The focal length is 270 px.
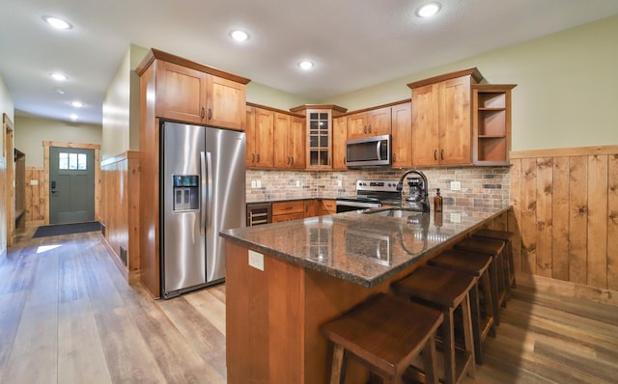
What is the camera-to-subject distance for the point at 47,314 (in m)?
2.31

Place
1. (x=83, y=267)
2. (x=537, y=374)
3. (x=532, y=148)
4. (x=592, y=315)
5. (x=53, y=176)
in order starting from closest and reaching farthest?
(x=537, y=374), (x=592, y=315), (x=532, y=148), (x=83, y=267), (x=53, y=176)

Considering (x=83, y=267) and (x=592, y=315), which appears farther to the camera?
(x=83, y=267)

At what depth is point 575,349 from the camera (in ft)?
5.99

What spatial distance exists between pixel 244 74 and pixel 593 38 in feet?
12.8

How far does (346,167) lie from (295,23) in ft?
7.26

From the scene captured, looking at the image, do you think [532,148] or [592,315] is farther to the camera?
[532,148]

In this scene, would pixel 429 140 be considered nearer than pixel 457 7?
No

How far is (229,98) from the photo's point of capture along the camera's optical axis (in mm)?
3053

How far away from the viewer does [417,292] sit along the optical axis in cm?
136

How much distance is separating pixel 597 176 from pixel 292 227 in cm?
303

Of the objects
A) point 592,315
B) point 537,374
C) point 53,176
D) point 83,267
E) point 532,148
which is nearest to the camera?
point 537,374

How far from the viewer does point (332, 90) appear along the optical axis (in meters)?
4.57

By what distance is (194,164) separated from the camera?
2.74 m

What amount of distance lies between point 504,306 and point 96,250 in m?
5.68

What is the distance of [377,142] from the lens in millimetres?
3807

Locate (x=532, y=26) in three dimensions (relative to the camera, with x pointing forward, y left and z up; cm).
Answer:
(263, -221, 163)

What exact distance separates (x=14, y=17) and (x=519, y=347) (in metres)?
5.06

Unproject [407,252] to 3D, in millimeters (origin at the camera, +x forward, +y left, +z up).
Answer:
(1023, -380, -232)

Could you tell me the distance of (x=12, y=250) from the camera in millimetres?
4297

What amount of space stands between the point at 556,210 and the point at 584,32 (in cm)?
177

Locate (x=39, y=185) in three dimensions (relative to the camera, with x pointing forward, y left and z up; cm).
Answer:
(638, 646, 15)

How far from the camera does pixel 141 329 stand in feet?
6.86
